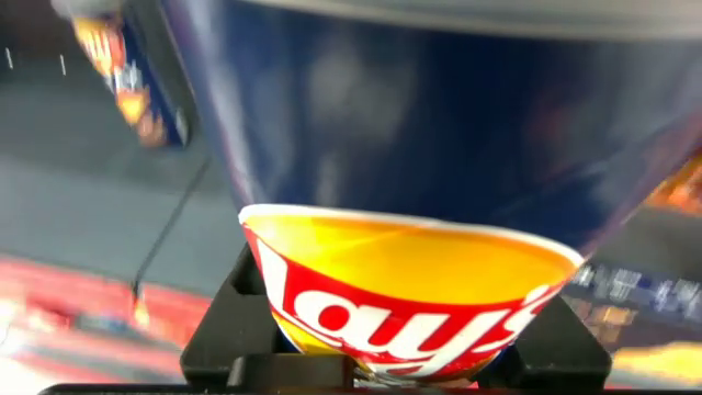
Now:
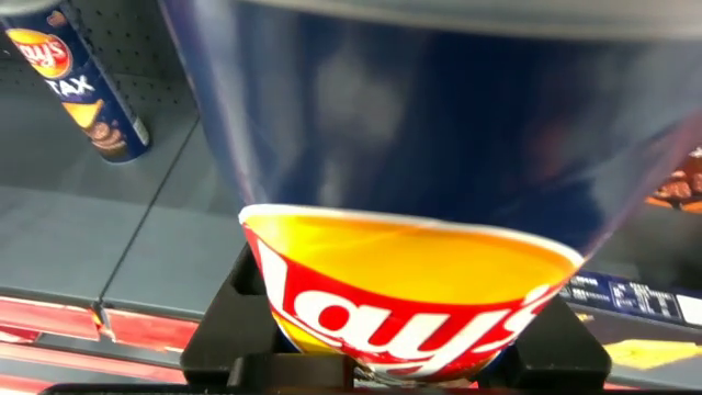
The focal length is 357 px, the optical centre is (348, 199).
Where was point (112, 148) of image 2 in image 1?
[154, 140]
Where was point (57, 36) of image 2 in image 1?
[116, 37]
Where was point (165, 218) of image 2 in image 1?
[200, 208]
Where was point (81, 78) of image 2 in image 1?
[134, 74]
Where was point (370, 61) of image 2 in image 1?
on the gripper
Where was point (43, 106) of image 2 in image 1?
[95, 103]
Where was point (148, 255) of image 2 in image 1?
[184, 241]
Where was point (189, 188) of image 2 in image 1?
[224, 180]
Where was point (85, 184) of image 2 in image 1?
[129, 174]
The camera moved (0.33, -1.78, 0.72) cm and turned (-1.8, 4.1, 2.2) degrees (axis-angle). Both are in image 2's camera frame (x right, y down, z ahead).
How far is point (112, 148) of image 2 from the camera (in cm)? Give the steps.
Match in image 1: (154, 140)
Lens distortion: small
Corrected for the turn = (154, 140) rotated by (1.8, -4.1, -2.2) degrees = (116, 134)
Parallax in y = 134 − 148 = -14 px
Pixels from centre = 134 − 199 = -65 px
Depth = (focal length × move down − pixels from centre × move ahead) ÷ parallax = (357 × (-1.78) − (-65) × 0.72) ÷ (-14) = (-635.46 − (-46.8)) ÷ (-14) = -588.66 ÷ (-14) = 42.0 cm
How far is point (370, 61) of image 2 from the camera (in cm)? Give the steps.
Match in image 1: it moves with the camera, so can't triangulate
Estimated depth ≈ 3.5 cm
